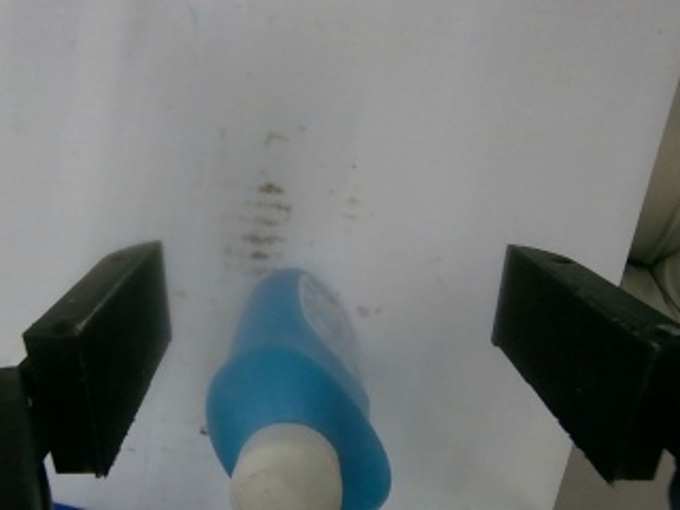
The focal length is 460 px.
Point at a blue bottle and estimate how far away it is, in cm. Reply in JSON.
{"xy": [292, 432], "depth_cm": 13.7}
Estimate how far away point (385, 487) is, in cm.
16.7
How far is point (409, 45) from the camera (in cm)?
28.6
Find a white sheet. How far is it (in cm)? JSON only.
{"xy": [447, 122], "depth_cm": 29.2}
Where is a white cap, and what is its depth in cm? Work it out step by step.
Location: (285, 479)
Opposite edges: (236, 466), (338, 466)
Span in the image = 338 - 236 = 102 px
True span: about 2.9 cm
Depth = focal length * true span / span in the image = 460 * 2.9 / 102 = 13.1 cm
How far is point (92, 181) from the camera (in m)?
0.309
